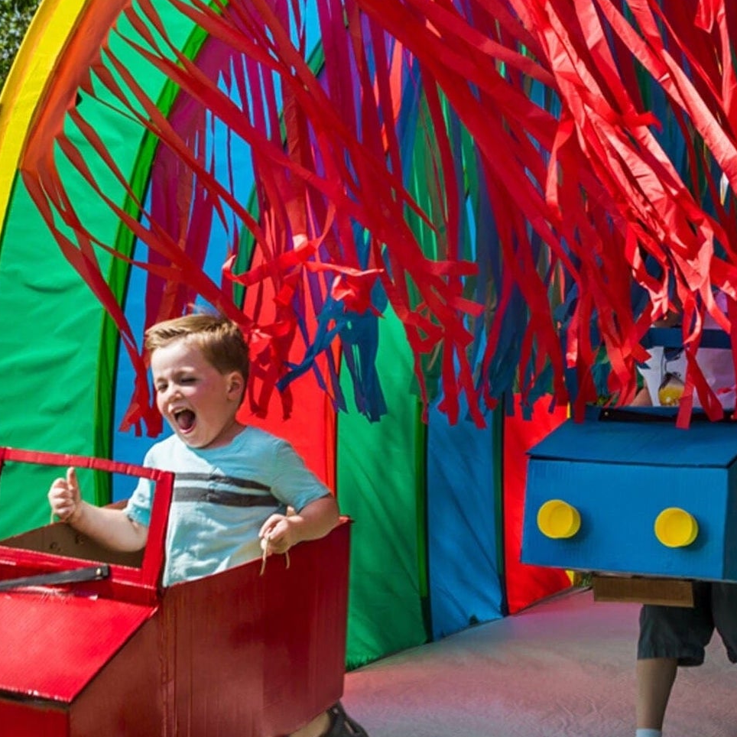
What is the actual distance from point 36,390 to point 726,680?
7.31ft

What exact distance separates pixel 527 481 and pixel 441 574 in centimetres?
219

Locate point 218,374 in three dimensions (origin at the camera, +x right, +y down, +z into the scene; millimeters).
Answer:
(-314, 14, 3426)

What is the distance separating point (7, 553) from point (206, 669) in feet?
1.43

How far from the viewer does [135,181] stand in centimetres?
436

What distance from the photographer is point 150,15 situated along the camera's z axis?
3648 mm

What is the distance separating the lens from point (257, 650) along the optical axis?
3250 millimetres

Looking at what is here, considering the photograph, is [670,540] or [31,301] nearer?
[670,540]

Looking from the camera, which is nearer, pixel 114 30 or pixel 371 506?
pixel 114 30

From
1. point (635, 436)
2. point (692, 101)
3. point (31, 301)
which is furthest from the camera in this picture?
point (31, 301)

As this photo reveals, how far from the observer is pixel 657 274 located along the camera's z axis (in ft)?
14.2

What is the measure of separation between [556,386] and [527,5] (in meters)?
1.05

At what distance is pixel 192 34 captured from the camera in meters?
4.35

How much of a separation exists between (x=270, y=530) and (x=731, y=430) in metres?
1.03

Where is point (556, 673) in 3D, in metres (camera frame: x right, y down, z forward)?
(0.58, 0.94, 5.04)

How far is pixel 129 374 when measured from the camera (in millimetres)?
4495

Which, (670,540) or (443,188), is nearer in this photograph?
(670,540)

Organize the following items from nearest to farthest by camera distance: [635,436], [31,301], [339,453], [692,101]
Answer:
[692,101], [635,436], [31,301], [339,453]

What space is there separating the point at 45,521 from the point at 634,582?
159 centimetres

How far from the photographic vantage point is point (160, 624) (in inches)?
115

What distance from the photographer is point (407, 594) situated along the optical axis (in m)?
5.43

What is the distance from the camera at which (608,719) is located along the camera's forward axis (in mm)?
4550

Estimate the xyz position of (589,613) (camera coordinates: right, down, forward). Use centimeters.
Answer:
(79, 87, 583)
